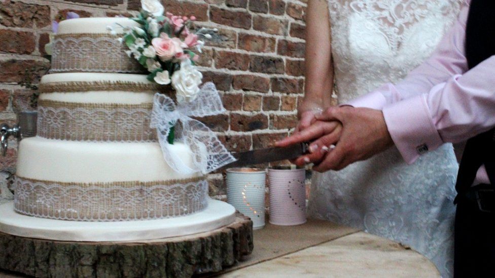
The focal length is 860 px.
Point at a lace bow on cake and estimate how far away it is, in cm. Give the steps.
Location: (190, 130)
Edges: (163, 94), (207, 172)
Size in pixels = sqrt((207 - 163)**2 + (172 - 94)**2) = 90 px
Real size ~ 16.1 cm
Depth = focal length * real size / size in pixels = 860 * 16.1 / 90 = 153.8 cm
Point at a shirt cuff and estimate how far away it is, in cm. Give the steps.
Location: (412, 127)
Edges: (400, 101), (422, 154)
Size in pixels = sqrt((422 - 400)**2 + (154 - 101)**2) = 57 px
Real size ~ 10.4 cm
Depth = focal length * real size / size in pixels = 860 * 10.4 / 57 = 156.9 cm
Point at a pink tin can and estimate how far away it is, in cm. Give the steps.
Location: (287, 195)
Edges: (286, 166), (288, 225)
Size in pixels = sqrt((288 - 286)**2 + (225 - 166)**2) = 59 px
Real size ~ 12.4 cm
Depth = focal length * real size / size in pixels = 860 * 12.4 / 59 = 180.7 cm
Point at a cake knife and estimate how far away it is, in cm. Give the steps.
Location: (268, 155)
Edges: (221, 167), (308, 147)
Size in pixels = sqrt((308 - 221)**2 + (167 - 147)**2) = 89 px
Real size ~ 16.6 cm
Depth = focal length * real size / size in pixels = 860 * 16.6 / 89 = 160.4 cm
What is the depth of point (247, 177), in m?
1.779
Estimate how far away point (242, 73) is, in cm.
253.8
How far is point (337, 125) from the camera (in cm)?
162.4
